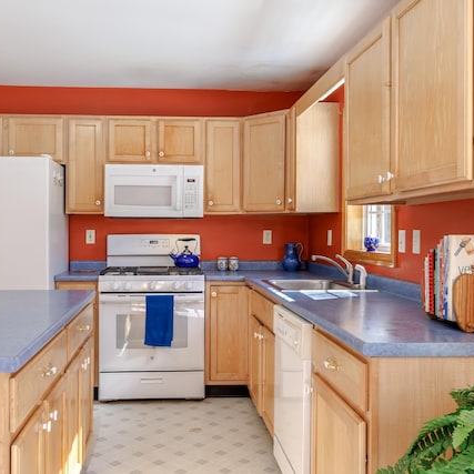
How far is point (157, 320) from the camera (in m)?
3.391
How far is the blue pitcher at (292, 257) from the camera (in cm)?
396.5
